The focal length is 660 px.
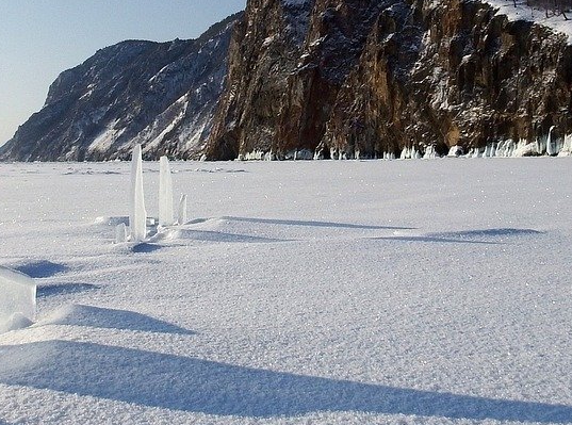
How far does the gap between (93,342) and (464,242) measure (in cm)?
255

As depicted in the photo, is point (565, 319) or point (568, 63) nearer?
point (565, 319)

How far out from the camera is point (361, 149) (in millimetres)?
53267

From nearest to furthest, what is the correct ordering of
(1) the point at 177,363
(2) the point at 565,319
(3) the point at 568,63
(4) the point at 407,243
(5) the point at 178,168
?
1. (1) the point at 177,363
2. (2) the point at 565,319
3. (4) the point at 407,243
4. (5) the point at 178,168
5. (3) the point at 568,63

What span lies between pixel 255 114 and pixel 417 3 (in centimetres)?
1873

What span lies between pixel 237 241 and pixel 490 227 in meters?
1.64

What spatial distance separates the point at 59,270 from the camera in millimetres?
3223

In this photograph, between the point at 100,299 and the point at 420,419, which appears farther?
the point at 100,299

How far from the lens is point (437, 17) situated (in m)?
49.8

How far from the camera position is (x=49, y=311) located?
2191 millimetres

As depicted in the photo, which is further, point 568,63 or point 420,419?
point 568,63

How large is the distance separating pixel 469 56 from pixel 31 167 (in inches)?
1196

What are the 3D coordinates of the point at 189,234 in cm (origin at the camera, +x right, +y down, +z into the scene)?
(-68, 15, 453)

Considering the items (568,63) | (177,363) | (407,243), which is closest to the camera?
(177,363)

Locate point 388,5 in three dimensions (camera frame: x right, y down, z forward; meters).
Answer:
(8.25, -17.43, 56.86)

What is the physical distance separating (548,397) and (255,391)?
23.7 inches

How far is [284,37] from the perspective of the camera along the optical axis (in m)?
62.5

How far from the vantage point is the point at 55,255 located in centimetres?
370

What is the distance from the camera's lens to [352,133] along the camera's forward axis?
53991 millimetres

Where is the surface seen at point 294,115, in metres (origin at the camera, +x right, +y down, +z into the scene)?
(0.47, -8.64, 59.19)

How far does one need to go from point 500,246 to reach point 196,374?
2447 mm

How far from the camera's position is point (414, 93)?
164ft

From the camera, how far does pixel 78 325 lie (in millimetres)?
1931
